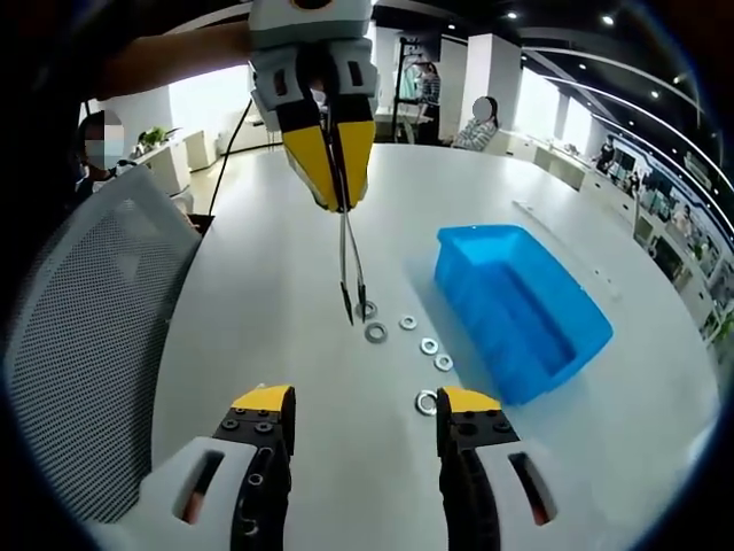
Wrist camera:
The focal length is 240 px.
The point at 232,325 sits 18.8 cm from the camera.
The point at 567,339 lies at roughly 17.5 cm from the camera.
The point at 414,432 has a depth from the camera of 13.4 cm.
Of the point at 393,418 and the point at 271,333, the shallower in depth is the point at 393,418.
